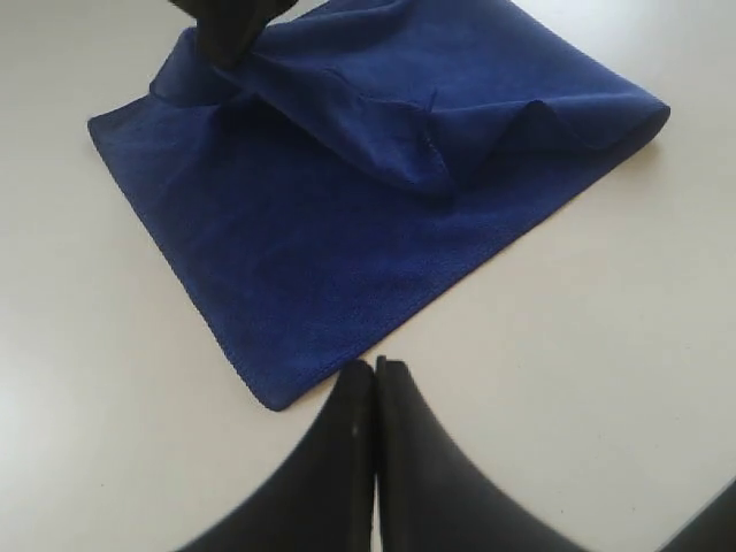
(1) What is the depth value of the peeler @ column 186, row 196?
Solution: This photo doesn't show any peeler.
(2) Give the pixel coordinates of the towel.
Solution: column 346, row 265
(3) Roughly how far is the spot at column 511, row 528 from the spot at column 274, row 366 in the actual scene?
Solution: 0.288 m
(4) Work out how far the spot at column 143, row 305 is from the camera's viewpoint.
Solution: 0.375 m
